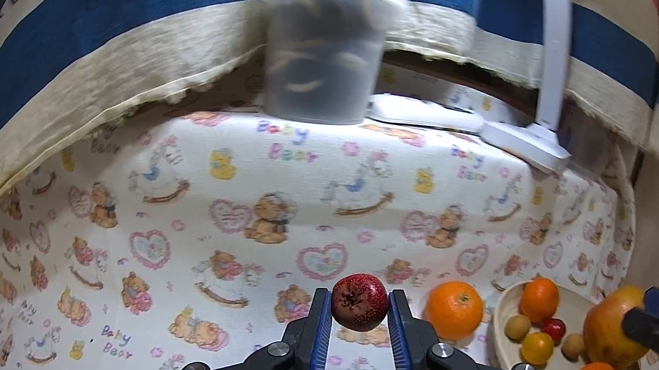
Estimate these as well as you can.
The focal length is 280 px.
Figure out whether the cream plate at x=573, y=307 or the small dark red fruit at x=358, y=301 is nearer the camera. The small dark red fruit, it seems.
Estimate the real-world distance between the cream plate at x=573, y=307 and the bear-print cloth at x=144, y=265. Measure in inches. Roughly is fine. Roughly 17 in.
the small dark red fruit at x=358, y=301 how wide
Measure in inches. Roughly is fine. 1 in, roughly.
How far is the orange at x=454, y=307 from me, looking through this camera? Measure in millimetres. Roughly 197 mm from the viewpoint.
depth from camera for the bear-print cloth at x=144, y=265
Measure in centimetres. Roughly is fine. Estimated at 16 cm.
